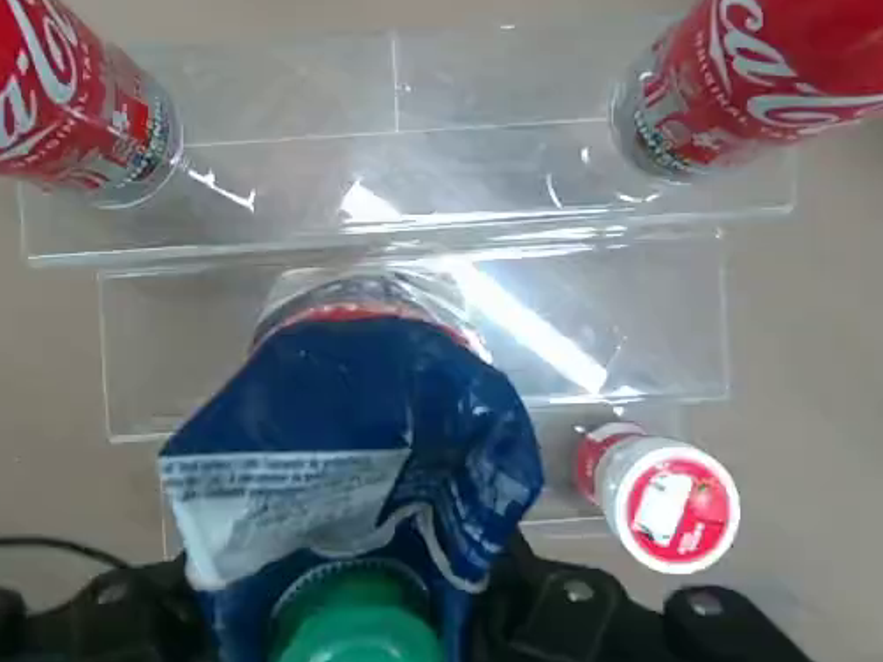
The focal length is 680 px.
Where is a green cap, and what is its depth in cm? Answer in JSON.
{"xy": [351, 639], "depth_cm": 9.4}
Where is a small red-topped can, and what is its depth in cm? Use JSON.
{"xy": [665, 495], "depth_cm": 29.2}
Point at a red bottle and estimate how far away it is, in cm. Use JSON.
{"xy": [834, 23], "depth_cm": 13.4}
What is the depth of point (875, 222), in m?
0.406
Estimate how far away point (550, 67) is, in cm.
25.1
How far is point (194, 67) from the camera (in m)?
0.249
